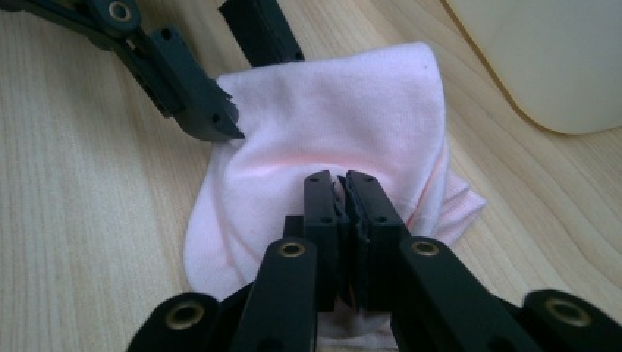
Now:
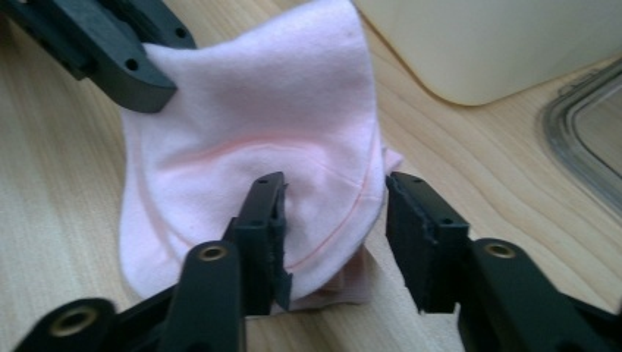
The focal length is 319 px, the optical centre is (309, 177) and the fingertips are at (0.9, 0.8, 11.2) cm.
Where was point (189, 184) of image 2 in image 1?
[258, 187]
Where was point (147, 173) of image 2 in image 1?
[222, 174]
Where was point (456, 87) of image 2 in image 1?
[551, 113]
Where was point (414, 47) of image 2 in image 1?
[513, 64]
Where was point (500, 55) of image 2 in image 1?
out of view
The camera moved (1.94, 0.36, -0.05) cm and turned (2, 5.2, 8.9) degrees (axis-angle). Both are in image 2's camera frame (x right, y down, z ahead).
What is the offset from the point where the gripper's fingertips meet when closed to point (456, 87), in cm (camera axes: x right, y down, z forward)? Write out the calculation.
Same point in image 1: (551, 113)
Lens distortion: small
Without the rotation = (551, 113) rotated by (-2, -5.2, -8.9) degrees = (496, 96)
Parallax in x = 496 - 456 = 40 px
Pixels from centre = 496 - 309 = 187 px
Depth = (focal length * move right - pixels from centre * move ahead) / parallax = (319 * 1.94 - 187 * (-0.05)) / 40 = (618.86 - (-9.35)) / 40 = 628.21 / 40 = 15.7 cm
Right of the camera = (x - centre x) * depth / focal length = (456 - 309) * 15.7 / 319 = 7.2 cm
Down from the camera = (y - centre y) * depth / focal length = (87 - 177) * 15.7 / 319 = -4.4 cm
From the fingertips = (right, down, depth) - fingertips = (7.2, -4.4, 15.7) - (0.9, 0.8, 11.2) = (6.3, -5.2, 4.5) cm
Between the fingers? no
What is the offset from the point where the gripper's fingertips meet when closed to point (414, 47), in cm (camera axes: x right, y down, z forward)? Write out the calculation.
Same point in image 1: (513, 64)
Lens distortion: small
Without the rotation = (513, 64) rotated by (-2, -5.2, -8.9) degrees = (455, 55)
Parallax in x = 455 - 414 = 41 px
Pixels from centre = 455 - 309 = 146 px
Depth = (focal length * move right - pixels from centre * move ahead) / parallax = (319 * 1.94 - 146 * (-0.05)) / 41 = (618.86 - (-7.3)) / 41 = 626.16 / 41 = 15.3 cm
Right of the camera = (x - centre x) * depth / focal length = (414 - 309) * 15.3 / 319 = 5.0 cm
Down from the camera = (y - centre y) * depth / focal length = (47 - 177) * 15.3 / 319 = -6.2 cm
From the fingertips = (right, down, depth) - fingertips = (5.0, -6.2, 15.3) - (0.9, 0.8, 11.2) = (4.1, -7.0, 4.1) cm
Between the fingers? no
